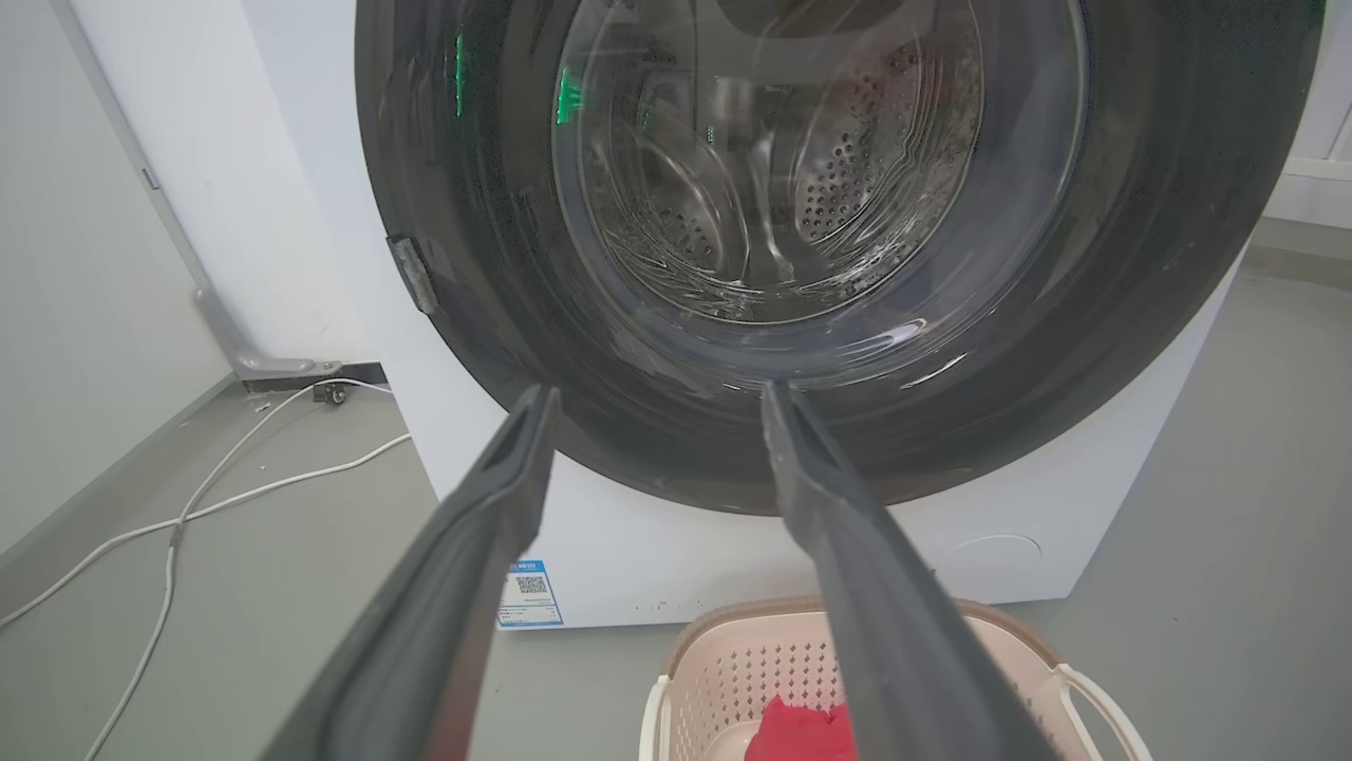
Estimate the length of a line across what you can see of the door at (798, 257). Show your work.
Real span ≈ 48.9 cm
Opposite edges: (394, 257), (1235, 257)
Span in pixels = 1235 - 394 = 841 px
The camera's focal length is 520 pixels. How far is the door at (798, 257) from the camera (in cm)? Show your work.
Depth = focal length * real span / span in pixels = 520 * 48.9 / 841 = 30.2 cm
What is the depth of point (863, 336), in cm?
39.3
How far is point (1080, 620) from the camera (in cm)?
54.1
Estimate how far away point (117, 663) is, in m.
0.588
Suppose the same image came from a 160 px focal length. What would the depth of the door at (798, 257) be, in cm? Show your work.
Depth = focal length * real span / span in pixels = 160 * 48.9 / 841 = 9.3 cm
